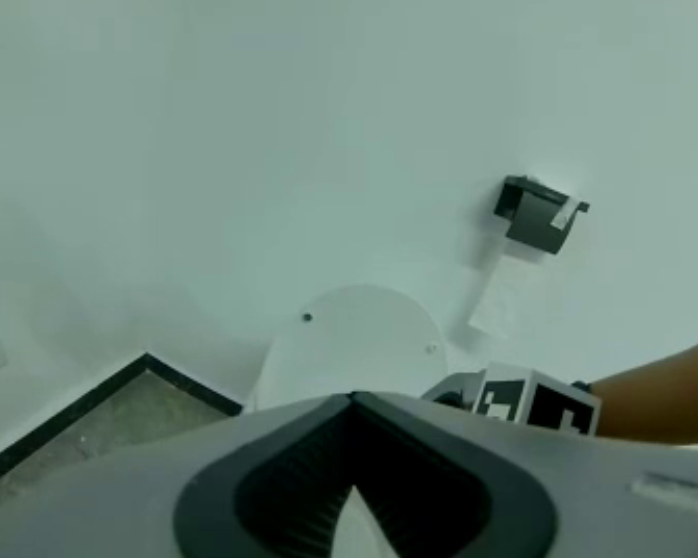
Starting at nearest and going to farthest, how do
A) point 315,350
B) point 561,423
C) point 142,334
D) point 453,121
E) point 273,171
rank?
point 561,423 → point 315,350 → point 453,121 → point 273,171 → point 142,334

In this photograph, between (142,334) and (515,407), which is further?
(142,334)

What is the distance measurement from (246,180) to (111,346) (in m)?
0.78

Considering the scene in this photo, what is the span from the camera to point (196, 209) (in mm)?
882

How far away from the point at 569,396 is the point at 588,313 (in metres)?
0.74

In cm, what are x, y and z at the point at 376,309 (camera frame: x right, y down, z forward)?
(5.0, 5.6, 57.8)

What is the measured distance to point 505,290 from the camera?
713mm

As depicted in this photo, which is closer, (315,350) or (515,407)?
(515,407)

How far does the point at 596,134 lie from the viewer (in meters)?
0.58

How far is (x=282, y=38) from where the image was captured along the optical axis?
26.11 inches

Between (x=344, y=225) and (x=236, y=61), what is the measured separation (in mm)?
551

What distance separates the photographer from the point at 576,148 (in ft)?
1.99

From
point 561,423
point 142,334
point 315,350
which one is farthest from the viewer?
point 142,334

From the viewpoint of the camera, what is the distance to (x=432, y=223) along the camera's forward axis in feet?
2.45

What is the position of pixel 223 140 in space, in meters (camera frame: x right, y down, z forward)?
(-0.352, -0.387, 0.792)

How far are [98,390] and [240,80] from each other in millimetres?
1137

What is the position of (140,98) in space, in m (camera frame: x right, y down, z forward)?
(-0.599, -0.508, 0.708)

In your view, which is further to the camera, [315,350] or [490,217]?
[490,217]

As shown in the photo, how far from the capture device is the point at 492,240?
2.380 ft

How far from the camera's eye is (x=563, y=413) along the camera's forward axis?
0.552 feet

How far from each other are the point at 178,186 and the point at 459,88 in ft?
2.76

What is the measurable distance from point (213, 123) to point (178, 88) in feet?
0.60

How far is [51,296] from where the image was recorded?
661mm
